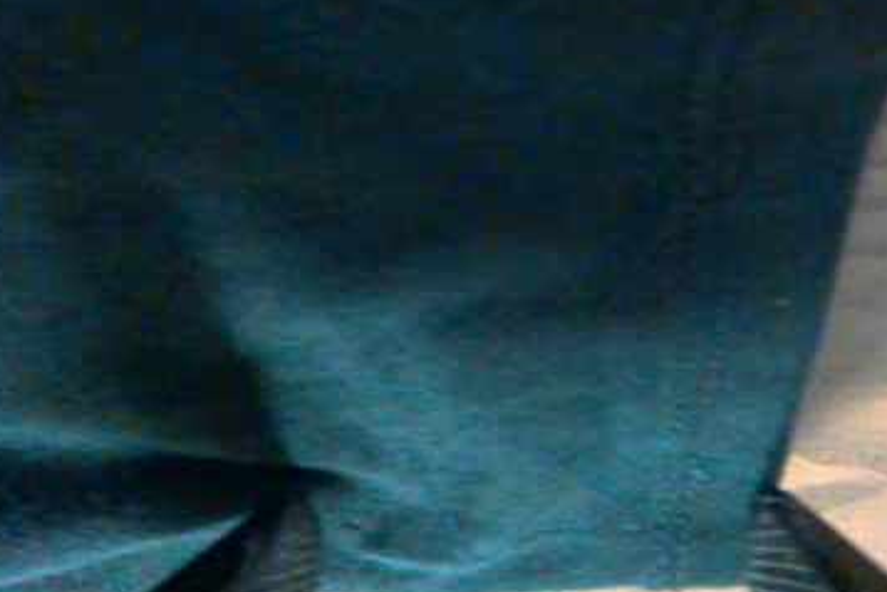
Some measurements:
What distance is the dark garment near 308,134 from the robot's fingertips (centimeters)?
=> 5.6
